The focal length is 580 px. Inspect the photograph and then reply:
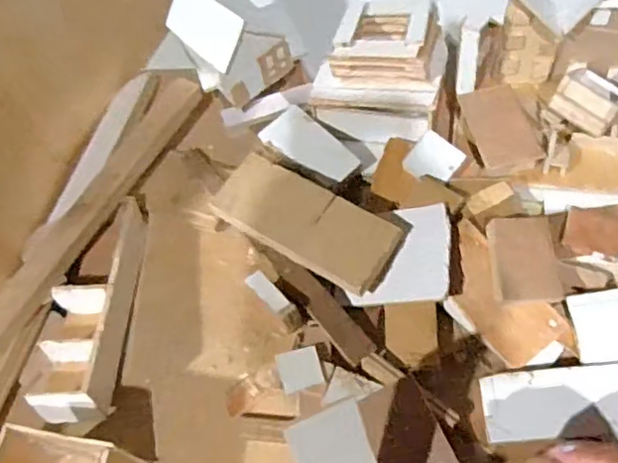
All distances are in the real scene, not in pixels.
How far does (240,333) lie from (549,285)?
0.920 ft

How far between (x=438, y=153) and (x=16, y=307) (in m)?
0.41

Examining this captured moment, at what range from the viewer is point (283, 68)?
1.957 feet

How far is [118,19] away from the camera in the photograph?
698mm

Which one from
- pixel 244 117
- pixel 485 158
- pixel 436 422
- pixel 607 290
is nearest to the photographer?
pixel 436 422

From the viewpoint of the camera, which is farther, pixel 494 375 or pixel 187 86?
pixel 187 86

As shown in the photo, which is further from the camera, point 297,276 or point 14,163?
point 14,163

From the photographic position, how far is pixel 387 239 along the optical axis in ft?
1.71

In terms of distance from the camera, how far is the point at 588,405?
44.2 cm

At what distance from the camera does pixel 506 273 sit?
0.49 meters

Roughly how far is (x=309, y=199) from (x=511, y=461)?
28.6cm

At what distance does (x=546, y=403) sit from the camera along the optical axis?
451 millimetres

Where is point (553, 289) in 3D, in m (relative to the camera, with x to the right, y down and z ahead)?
(0.210, 0.049, 0.479)

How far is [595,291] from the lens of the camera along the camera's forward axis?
49.1 centimetres

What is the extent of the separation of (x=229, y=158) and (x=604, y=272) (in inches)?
16.36

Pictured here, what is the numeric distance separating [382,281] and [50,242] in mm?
299

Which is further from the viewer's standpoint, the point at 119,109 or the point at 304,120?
the point at 119,109

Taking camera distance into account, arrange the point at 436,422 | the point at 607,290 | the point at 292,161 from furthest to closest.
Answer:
the point at 292,161 → the point at 607,290 → the point at 436,422

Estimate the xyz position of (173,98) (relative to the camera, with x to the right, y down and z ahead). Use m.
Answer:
(-0.134, -0.134, 0.612)

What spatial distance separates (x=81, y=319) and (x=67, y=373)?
49 millimetres

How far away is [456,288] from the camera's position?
510mm

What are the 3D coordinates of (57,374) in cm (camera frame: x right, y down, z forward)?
(-22.0, 12.7, 53.4)

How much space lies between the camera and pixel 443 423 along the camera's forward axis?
0.45 metres
